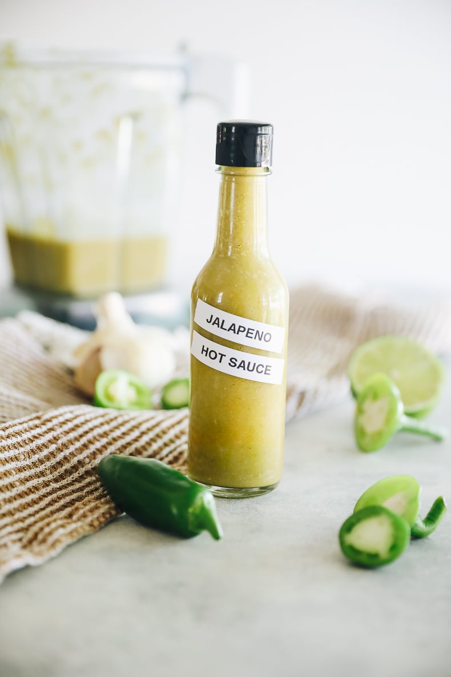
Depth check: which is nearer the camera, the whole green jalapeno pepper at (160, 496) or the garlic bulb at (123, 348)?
Pretty sure it's the whole green jalapeno pepper.
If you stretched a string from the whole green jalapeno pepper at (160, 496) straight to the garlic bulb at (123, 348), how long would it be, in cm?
About 17.5 cm apart.
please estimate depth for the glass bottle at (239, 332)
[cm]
Its depth is about 48.9 cm.
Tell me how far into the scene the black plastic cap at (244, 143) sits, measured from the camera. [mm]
It's roughly 469 mm from the lens.
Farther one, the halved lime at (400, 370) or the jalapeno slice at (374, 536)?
The halved lime.
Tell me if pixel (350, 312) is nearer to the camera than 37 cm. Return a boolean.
false
